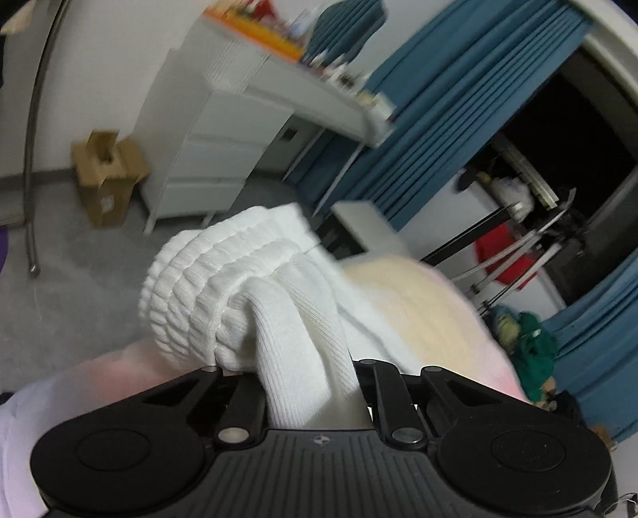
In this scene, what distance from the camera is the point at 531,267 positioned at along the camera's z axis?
0.986 m

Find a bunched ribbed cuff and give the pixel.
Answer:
(247, 287)

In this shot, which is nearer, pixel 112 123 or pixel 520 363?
pixel 112 123

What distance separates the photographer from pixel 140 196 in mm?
1070

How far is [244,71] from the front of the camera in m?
0.674

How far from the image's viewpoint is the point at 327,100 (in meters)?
1.012

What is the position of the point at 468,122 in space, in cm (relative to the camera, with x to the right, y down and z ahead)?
(82.5, -87.7, 138.9)

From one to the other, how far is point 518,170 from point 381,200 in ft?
3.798

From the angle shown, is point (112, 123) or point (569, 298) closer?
point (112, 123)

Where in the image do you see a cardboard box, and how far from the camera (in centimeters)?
[107,175], 71.7 centimeters

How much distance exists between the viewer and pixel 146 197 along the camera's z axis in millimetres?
913

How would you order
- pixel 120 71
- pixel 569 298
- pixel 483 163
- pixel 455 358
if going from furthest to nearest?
1. pixel 483 163
2. pixel 569 298
3. pixel 120 71
4. pixel 455 358

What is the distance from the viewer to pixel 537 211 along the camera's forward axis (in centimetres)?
178.6

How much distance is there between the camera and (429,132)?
1.521 m

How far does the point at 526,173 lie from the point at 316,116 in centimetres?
167.8

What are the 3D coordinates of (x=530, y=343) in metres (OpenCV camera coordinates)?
(1.007, 0.325, 1.173)

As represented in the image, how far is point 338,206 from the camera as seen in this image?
1.191 meters

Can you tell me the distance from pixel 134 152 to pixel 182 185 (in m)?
0.265

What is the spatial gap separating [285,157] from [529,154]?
5.476ft
